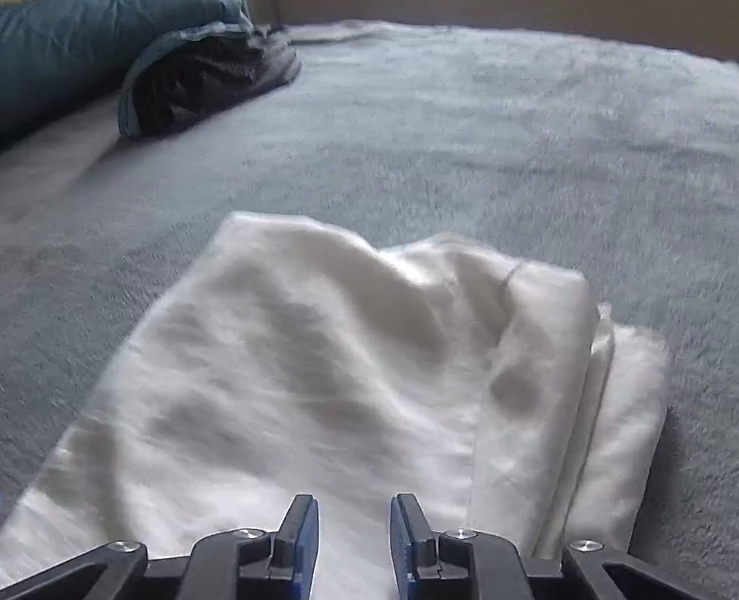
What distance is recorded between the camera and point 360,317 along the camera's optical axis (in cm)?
25.6

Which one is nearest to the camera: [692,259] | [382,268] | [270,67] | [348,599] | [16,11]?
[348,599]

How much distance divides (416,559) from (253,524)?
0.11 m

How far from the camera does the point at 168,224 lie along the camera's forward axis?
0.41m

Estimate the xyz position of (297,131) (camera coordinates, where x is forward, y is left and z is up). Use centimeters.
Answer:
(53.2, 6.8, 16.4)

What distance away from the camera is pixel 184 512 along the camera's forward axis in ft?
0.62

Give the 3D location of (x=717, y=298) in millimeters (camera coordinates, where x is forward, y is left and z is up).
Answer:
(275, -192, 7)

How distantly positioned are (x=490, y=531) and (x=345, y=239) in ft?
0.51

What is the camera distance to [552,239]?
333mm

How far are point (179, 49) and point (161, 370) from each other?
52.9cm

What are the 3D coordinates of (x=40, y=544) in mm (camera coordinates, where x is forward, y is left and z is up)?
(186, 133, -94)

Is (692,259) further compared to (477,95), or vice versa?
(477,95)

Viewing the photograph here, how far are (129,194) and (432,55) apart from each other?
0.46 m

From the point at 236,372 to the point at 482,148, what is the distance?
1.004ft

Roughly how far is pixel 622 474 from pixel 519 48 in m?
0.69

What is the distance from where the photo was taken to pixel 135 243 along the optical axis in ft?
1.28

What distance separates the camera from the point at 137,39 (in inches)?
33.25

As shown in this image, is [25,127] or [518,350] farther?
[25,127]

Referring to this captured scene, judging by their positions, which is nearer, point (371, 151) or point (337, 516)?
point (337, 516)

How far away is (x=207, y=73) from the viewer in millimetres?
624

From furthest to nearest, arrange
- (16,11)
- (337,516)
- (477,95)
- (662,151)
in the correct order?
(16,11) > (477,95) > (662,151) > (337,516)

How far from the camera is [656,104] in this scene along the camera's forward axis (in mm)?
526

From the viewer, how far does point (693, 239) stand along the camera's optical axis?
0.32m
